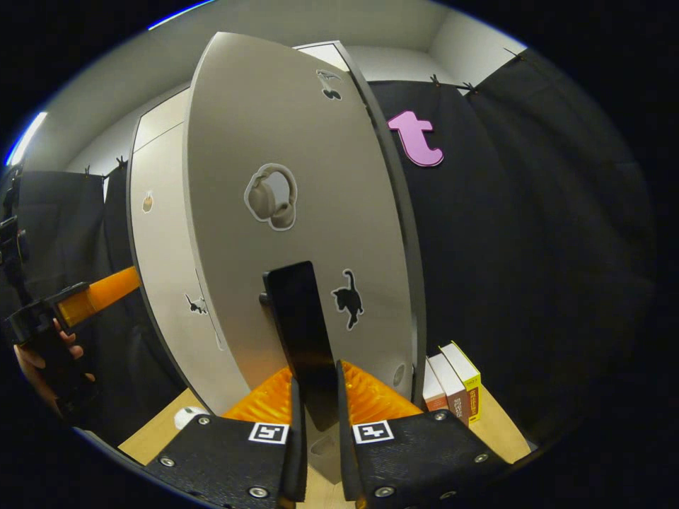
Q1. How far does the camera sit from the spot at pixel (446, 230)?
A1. 75.3 centimetres

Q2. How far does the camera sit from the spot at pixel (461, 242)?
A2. 74.9 centimetres

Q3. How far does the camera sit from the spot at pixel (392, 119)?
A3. 74.6 centimetres

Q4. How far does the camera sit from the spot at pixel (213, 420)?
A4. 5.6 centimetres

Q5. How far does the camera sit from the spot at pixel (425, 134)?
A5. 73.7 centimetres

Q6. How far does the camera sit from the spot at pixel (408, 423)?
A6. 6.2 centimetres

